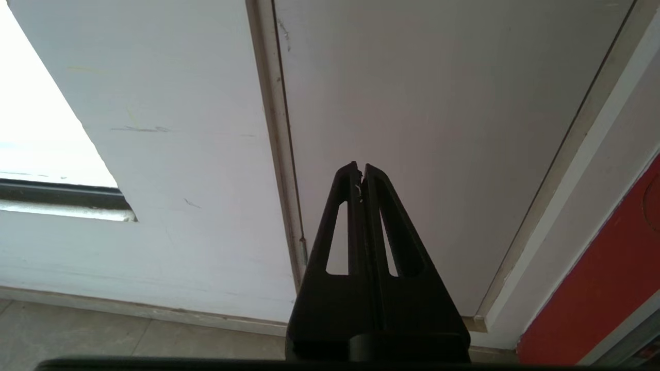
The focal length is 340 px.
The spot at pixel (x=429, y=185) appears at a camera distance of 69 cm.
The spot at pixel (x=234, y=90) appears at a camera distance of 59 cm.
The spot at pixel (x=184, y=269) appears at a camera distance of 98 cm.
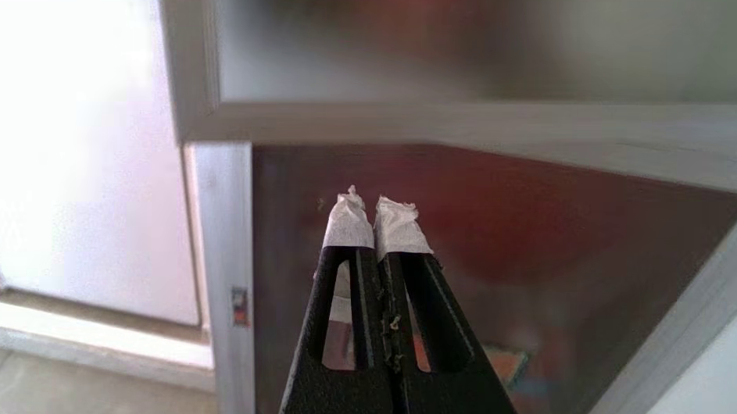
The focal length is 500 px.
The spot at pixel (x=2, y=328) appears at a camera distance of 114 cm.
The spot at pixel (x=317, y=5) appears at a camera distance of 31 cm.
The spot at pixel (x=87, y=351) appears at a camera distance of 115 cm.
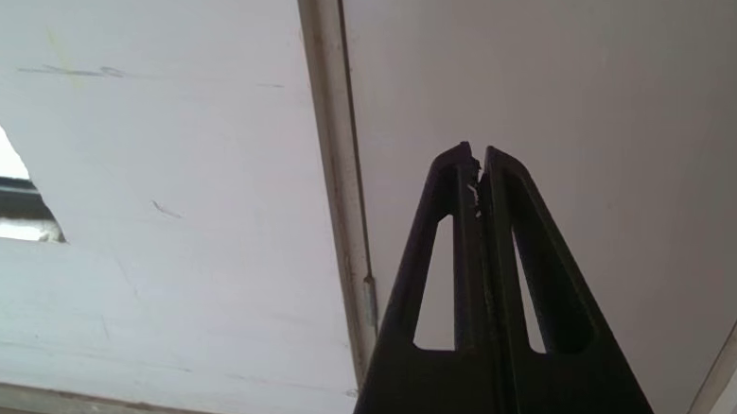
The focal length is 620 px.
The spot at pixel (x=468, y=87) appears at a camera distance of 63 cm.
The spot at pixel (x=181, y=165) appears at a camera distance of 75 cm.
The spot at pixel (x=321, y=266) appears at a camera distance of 82 cm.
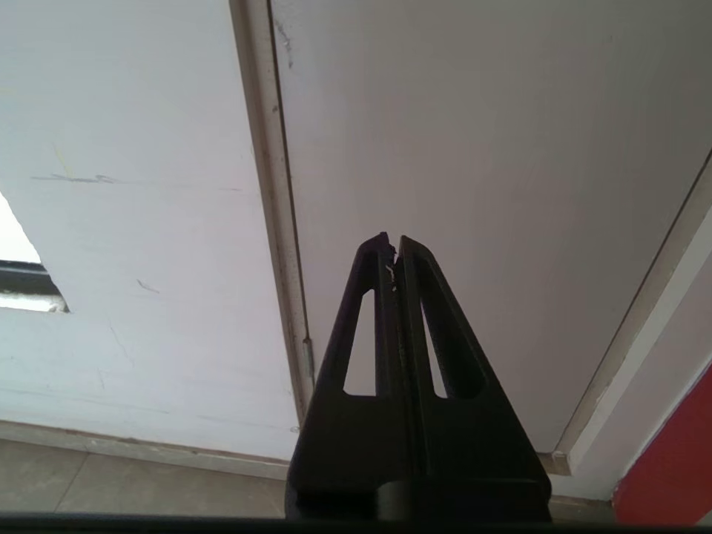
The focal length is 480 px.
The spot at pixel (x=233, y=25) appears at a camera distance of 51 cm.
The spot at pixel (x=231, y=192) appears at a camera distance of 64 cm.
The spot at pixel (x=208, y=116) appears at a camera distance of 58 cm.
